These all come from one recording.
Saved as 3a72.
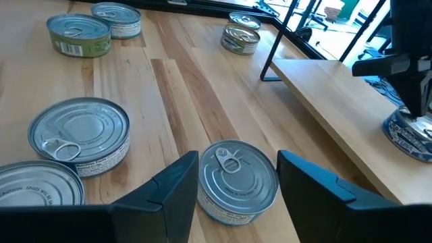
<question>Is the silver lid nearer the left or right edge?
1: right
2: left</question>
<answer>2</answer>
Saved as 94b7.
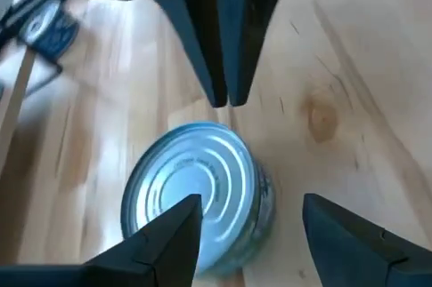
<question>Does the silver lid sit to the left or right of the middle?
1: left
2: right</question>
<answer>1</answer>
